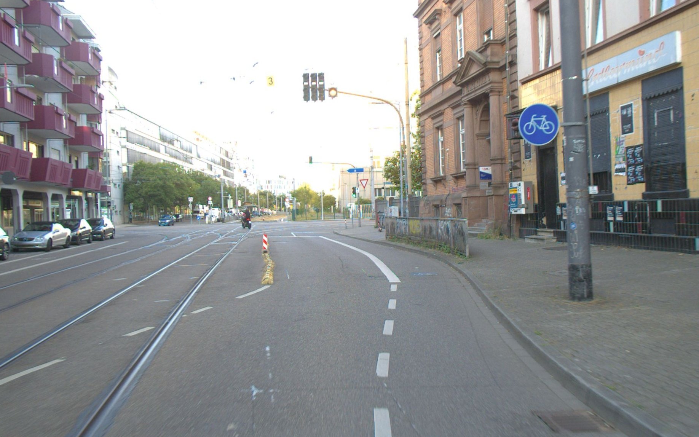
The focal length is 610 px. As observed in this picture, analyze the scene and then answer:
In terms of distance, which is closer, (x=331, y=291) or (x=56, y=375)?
(x=56, y=375)

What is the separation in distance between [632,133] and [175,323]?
11874mm

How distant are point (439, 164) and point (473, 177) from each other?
5.51 m

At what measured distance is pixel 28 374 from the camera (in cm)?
608

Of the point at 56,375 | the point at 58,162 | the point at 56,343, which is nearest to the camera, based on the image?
the point at 56,375

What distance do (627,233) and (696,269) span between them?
4072 mm

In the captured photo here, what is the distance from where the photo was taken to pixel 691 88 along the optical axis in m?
13.1

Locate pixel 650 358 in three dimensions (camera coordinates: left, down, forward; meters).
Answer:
(-2.88, 1.28, 5.89)

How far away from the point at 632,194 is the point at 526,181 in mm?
5070

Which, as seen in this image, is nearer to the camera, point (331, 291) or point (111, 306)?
point (111, 306)

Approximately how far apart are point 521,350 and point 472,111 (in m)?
19.0

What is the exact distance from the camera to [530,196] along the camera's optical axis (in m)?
20.1

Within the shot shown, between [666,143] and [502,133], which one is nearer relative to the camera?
[666,143]

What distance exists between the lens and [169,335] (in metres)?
7.86

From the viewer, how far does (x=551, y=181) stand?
1974 centimetres

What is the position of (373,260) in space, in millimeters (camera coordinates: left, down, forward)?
(-737, 1233, 18925)

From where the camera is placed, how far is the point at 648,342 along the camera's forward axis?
6501mm

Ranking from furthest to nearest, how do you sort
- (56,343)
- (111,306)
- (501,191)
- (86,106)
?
(86,106), (501,191), (111,306), (56,343)

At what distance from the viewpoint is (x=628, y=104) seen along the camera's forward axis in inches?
599

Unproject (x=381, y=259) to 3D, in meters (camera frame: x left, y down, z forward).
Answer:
(-1.02, 1.23, 19.62)

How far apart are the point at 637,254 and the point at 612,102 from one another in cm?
413

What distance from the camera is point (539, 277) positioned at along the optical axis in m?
12.2

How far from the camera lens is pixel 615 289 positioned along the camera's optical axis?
997cm
